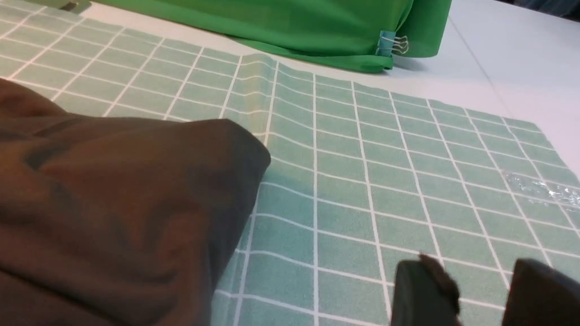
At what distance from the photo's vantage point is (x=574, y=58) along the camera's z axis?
930mm

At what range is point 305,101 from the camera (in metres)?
0.558

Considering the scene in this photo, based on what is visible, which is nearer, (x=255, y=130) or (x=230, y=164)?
(x=230, y=164)

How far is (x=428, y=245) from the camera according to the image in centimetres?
40.2

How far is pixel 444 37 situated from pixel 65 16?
58.4 centimetres

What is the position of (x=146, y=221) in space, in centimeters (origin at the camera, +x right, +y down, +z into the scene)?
(-7.9, 3.2, 28.2)

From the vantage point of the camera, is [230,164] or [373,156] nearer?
[230,164]

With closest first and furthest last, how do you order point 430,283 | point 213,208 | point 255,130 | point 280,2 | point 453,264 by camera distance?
point 430,283 → point 213,208 → point 453,264 → point 255,130 → point 280,2

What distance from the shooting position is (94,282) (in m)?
0.255

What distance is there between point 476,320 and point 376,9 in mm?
420

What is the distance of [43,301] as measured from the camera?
0.249 m

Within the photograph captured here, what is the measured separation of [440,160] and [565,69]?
487 millimetres

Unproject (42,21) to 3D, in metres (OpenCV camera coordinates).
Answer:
(-0.276, -0.158, 0.570)

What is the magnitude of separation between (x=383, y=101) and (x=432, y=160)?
11.8cm

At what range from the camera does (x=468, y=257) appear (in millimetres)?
402

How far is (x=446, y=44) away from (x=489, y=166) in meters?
0.363

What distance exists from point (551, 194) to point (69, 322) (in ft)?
1.479

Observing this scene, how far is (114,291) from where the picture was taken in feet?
0.834

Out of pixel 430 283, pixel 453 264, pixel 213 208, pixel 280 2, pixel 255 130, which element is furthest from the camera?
pixel 280 2

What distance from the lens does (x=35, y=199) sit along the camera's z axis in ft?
0.888

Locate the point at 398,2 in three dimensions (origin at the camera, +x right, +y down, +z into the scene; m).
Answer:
(0.134, -0.198, 0.637)

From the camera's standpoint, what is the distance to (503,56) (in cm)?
85.0
